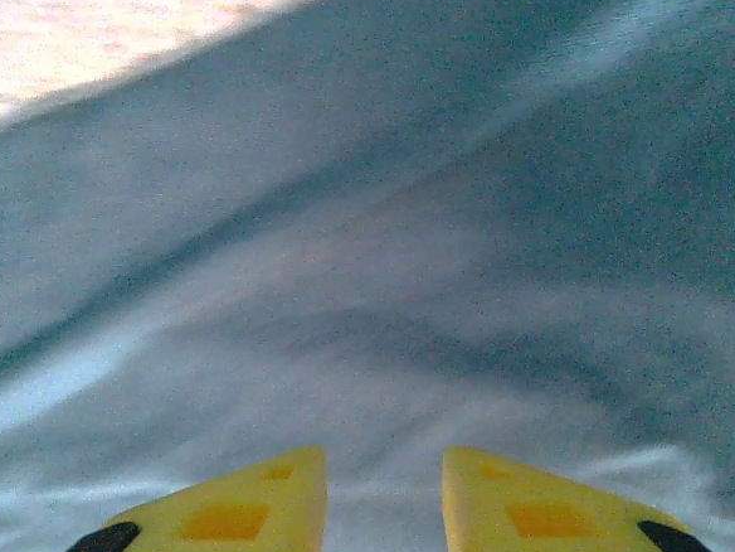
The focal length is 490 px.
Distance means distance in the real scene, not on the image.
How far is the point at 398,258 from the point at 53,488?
7.28 inches

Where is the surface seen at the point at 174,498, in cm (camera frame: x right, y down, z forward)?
(-2.8, 3.2, 7.0)

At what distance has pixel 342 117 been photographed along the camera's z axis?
13.1 centimetres

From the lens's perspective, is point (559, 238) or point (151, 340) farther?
point (151, 340)

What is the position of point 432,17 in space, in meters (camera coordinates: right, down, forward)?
(0.015, -0.062, 0.118)

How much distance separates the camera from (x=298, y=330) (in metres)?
0.151

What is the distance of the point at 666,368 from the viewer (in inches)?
4.79

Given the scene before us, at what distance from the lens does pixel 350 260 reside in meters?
0.140

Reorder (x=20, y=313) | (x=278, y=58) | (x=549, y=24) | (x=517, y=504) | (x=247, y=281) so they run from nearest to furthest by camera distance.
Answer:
1. (x=517, y=504)
2. (x=549, y=24)
3. (x=278, y=58)
4. (x=247, y=281)
5. (x=20, y=313)

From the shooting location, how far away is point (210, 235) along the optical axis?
0.500ft

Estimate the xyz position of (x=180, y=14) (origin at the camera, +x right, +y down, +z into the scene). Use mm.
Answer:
(-52, -72, 137)

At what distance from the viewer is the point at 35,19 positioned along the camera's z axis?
0.499 ft

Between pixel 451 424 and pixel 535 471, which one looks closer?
pixel 535 471

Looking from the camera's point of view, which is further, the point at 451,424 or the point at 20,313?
the point at 20,313

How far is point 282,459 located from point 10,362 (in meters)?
0.170

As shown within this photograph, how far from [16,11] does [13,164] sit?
0.048 metres

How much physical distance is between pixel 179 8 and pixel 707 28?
13.0cm

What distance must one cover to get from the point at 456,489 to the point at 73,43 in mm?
163

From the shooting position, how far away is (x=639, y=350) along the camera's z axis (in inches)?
4.82

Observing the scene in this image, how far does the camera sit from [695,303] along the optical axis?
11.6 cm

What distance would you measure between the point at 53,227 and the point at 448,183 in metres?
0.137

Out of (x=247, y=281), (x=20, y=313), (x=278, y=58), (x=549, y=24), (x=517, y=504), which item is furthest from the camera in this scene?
(x=20, y=313)

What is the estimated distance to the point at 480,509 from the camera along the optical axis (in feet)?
0.214
